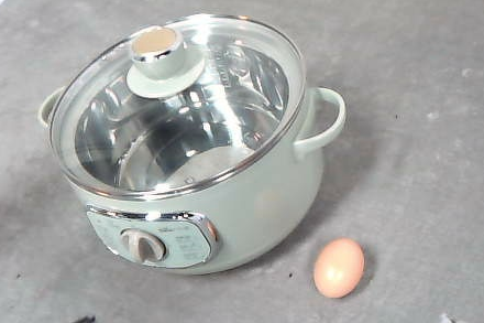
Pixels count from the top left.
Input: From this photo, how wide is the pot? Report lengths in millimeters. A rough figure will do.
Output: 239 mm
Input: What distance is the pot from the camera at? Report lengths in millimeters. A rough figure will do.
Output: 418 mm
